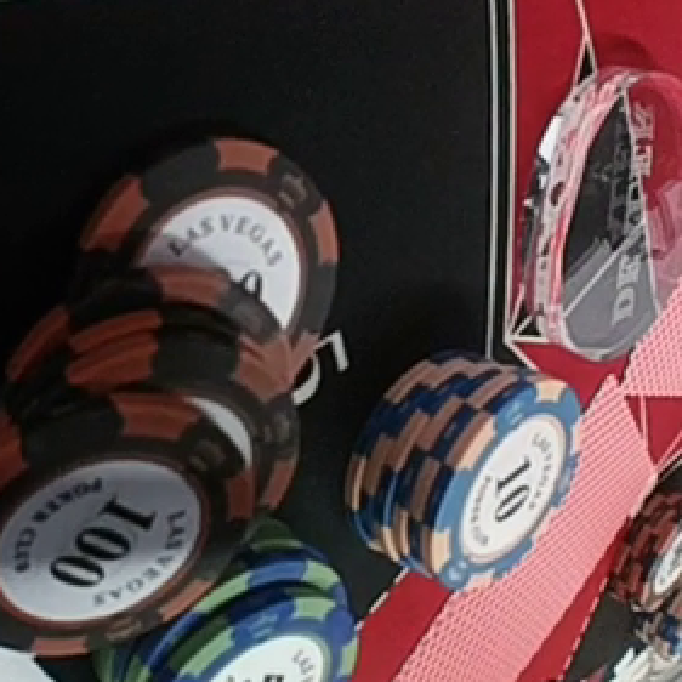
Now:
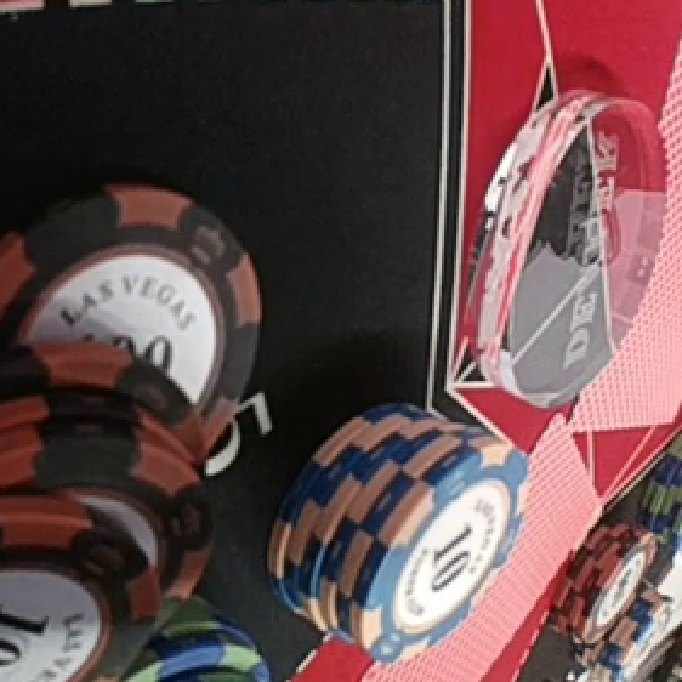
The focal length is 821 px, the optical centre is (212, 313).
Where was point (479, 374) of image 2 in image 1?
[534, 330]
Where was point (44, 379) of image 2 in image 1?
[158, 295]
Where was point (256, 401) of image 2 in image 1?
[333, 339]
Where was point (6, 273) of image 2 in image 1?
[124, 207]
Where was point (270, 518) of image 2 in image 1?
[347, 452]
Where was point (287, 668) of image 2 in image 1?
[362, 604]
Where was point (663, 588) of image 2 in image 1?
out of view
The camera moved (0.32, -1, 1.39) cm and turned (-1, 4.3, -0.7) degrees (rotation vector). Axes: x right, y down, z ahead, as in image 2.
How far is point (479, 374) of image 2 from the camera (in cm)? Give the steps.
Same point in image 1: (534, 330)
Lens distortion: too large to triangulate
Depth by eye ≈ 14.4 cm
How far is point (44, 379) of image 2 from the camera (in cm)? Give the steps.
Same point in image 1: (158, 295)
Lens distortion: small
Corrected for the turn = (158, 295) rotated by (1, -4.3, 0.7) degrees = (96, 279)
Disparity in y = 279 - 379 = -100 px
Pixels from centre = 279 - 313 = -34 px
Depth = (focal length · move down - pixels from centre · move ahead) / disparity = (821 · (-1) - (-34) · 1.39) / (-100) = (-821 - (-47.26)) / (-100) = -773.74 / (-100) = 7.7 cm
